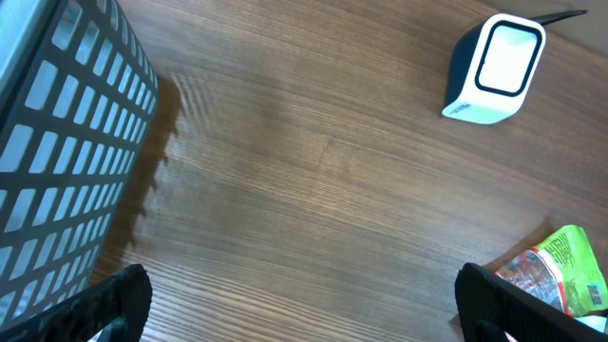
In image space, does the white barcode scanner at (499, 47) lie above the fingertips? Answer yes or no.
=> yes
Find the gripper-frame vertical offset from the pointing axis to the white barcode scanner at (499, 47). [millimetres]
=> up: 44 mm
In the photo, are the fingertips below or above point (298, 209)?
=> below
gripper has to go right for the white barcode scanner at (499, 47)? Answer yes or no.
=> yes
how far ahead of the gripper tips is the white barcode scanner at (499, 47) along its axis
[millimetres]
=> roughly 341 mm
